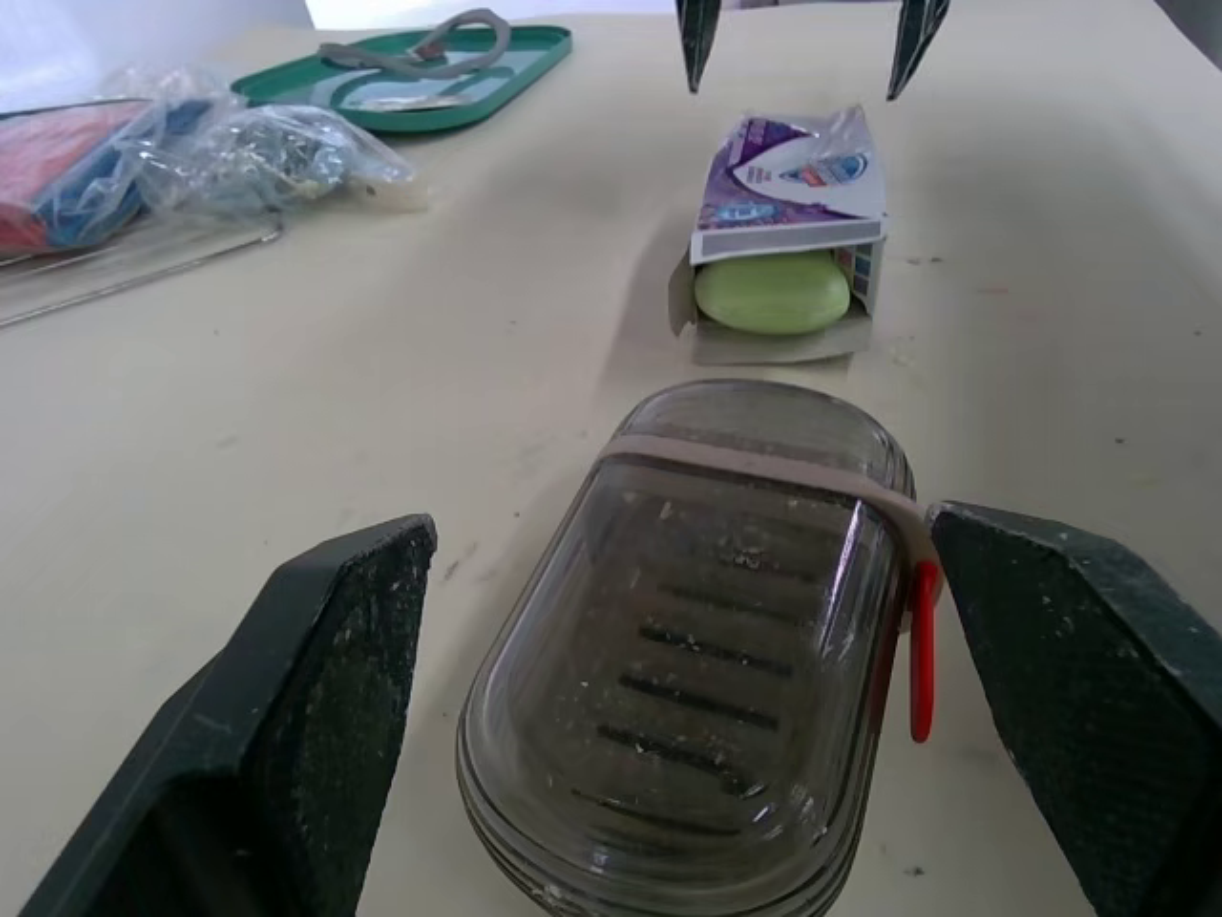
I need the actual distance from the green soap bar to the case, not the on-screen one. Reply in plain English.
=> roughly 14.3 cm
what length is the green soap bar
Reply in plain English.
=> Roughly 4.8 cm at its longest.
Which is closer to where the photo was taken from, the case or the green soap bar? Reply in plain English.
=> The case is nearer the lens.
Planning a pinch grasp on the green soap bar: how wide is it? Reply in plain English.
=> About 2.4 cm.
